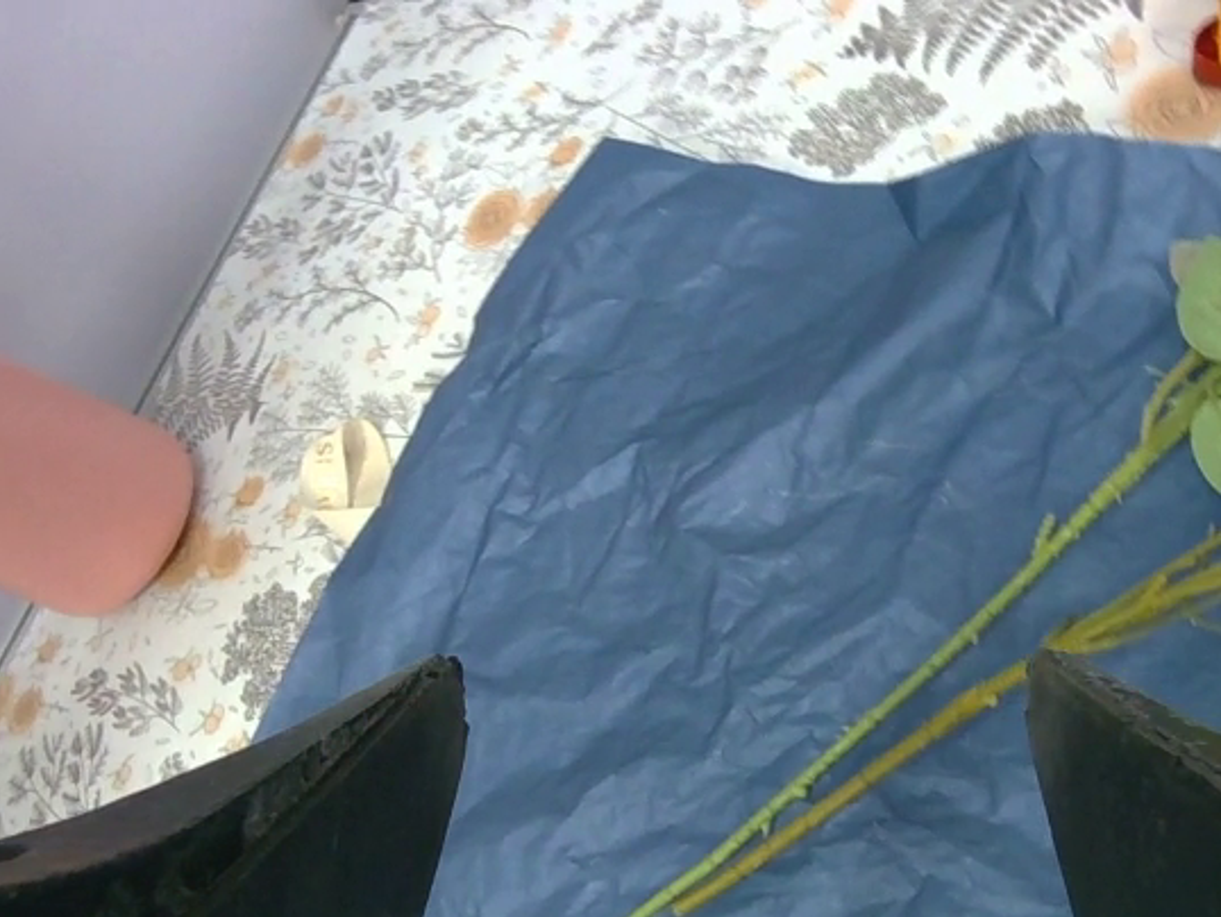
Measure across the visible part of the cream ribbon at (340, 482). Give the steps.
Real size ≈ 5.4 cm
Edges: (315, 516), (378, 433)
Size in pixels = √((378 - 315)² + (516 - 433)²) = 104 px
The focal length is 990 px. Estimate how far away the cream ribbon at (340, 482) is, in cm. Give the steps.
Distance from the camera = focal length · real size / size in pixels = 990 · 5.4 / 104 = 51.4 cm
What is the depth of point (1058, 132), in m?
0.37
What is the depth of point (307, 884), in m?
0.10
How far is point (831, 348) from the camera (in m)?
0.40
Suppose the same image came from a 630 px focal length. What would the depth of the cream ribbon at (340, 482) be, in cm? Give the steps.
Distance from the camera = focal length · real size / size in pixels = 630 · 5.4 / 104 = 32.7 cm
